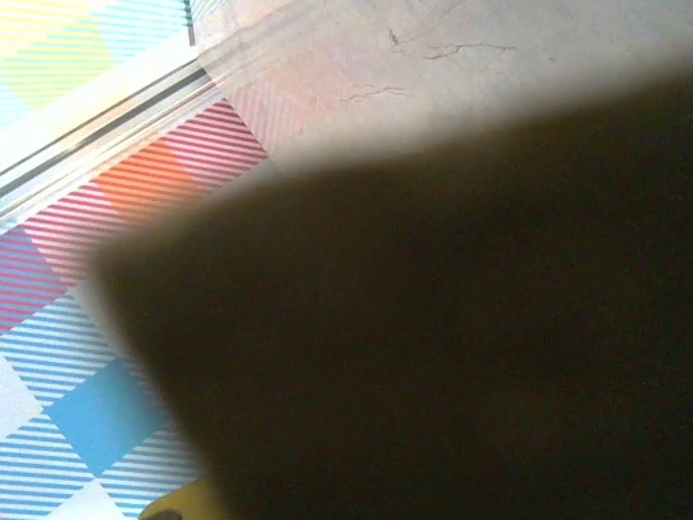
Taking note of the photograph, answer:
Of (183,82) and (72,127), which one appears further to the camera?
(183,82)

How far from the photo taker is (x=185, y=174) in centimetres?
57.4

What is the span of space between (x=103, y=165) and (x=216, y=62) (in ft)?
0.586

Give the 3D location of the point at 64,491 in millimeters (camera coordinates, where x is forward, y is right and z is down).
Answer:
(509, -286, 235)

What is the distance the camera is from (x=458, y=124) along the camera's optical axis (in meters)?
0.238

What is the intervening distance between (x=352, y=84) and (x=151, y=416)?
415 millimetres

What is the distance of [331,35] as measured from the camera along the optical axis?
0.920ft

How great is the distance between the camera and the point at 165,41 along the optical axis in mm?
494

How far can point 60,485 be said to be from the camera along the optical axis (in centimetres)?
50.9

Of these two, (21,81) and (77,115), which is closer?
(21,81)

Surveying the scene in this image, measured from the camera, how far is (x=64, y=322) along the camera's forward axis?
1.732 feet

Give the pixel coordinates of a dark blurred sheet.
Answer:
(470,363)

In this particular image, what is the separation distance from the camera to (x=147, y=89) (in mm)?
544

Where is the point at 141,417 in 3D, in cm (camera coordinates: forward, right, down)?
(53.3, -21.5, 16.6)

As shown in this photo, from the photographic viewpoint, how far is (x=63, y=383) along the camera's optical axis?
1.708 ft

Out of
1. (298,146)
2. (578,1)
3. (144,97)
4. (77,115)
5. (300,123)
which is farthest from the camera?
(144,97)

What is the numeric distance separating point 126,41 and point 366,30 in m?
0.304

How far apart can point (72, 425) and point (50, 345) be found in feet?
0.280
